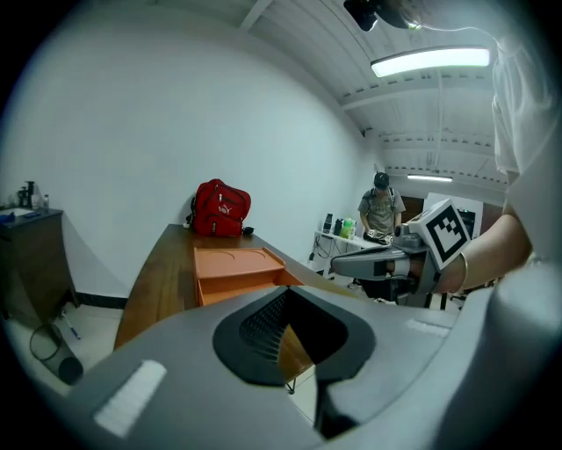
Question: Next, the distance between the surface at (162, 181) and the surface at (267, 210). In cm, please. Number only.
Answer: 81.8

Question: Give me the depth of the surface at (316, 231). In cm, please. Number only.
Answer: 164.7

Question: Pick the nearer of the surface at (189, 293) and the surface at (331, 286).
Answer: surface at (189, 293)

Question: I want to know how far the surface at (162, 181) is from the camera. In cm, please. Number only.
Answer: 64.1

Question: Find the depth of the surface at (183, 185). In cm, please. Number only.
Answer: 72.9

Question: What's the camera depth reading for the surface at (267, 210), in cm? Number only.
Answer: 116.2

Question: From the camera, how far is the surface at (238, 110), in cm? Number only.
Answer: 80.1

